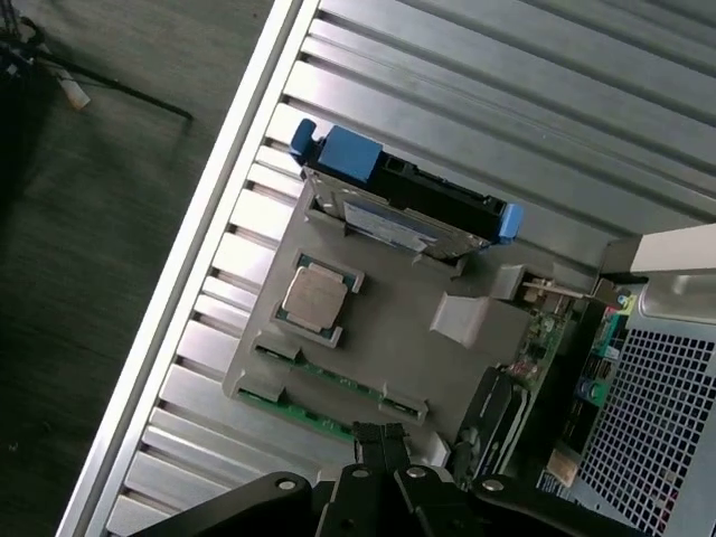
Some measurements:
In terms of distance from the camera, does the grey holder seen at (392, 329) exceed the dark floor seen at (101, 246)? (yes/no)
no
